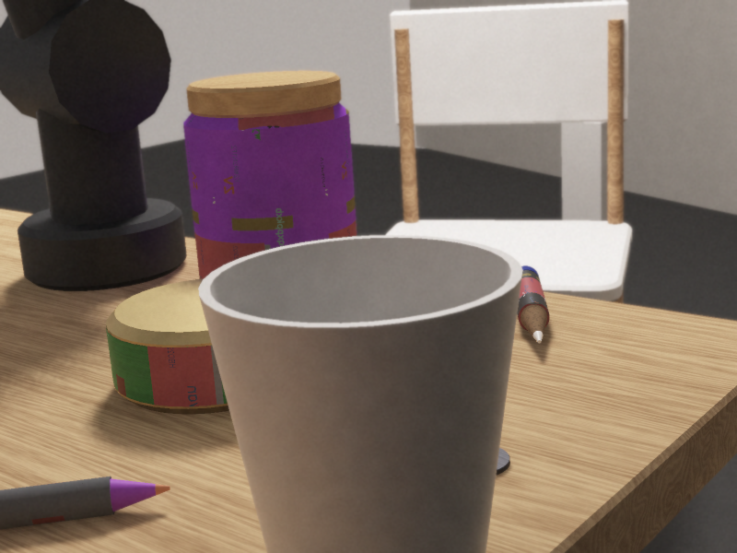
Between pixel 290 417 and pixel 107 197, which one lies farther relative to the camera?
pixel 107 197

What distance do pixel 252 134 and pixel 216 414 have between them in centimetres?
16.4

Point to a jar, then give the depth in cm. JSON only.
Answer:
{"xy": [267, 163], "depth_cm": 55.1}

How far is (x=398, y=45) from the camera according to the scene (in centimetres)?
199.6

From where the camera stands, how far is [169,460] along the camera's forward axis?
403mm

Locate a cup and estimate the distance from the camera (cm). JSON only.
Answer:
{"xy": [368, 392], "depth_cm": 26.4}

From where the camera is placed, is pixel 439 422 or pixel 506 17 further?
pixel 506 17

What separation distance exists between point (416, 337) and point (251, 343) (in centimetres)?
4.1

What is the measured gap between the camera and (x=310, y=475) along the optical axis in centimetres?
27.7

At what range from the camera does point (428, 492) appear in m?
0.28

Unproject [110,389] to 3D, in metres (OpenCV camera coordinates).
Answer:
(-0.112, 0.049, 0.476)

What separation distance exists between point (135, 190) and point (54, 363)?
161 mm

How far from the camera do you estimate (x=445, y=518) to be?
286mm

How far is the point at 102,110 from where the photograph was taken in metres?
0.61

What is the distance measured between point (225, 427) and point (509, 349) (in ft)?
0.56

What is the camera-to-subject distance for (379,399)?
26.5 centimetres

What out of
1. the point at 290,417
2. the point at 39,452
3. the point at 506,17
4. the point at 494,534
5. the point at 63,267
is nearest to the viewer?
the point at 290,417

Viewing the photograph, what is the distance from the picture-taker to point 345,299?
13.35 inches

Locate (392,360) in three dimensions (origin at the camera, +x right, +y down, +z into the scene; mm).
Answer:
(6, 20, 261)

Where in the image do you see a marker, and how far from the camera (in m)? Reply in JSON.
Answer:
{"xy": [532, 304], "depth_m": 0.510}
